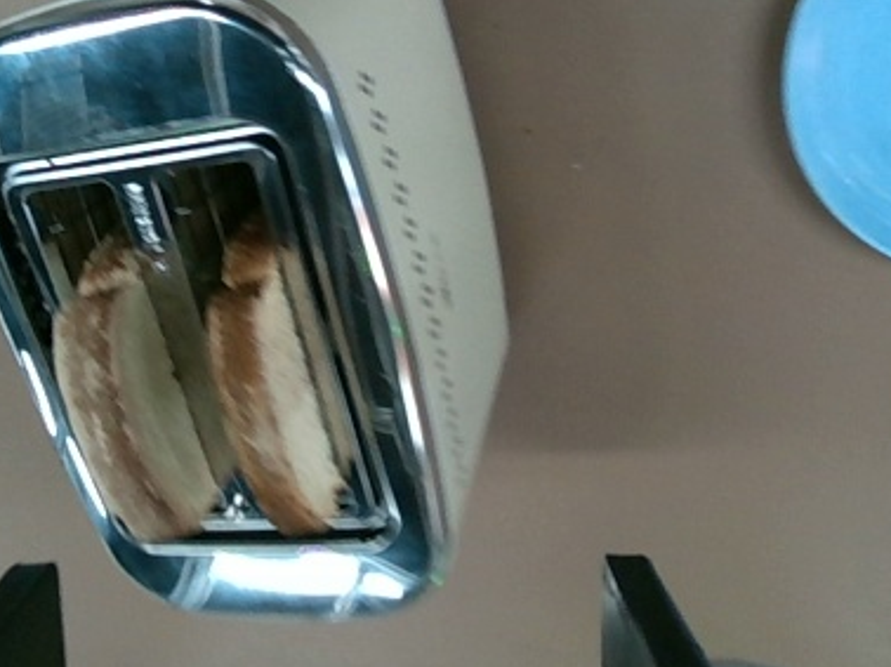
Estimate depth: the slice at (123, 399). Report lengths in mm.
287 mm
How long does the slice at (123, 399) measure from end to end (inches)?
3.8 in
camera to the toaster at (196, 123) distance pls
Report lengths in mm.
284 mm
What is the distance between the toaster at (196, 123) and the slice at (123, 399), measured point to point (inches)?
3.5 in
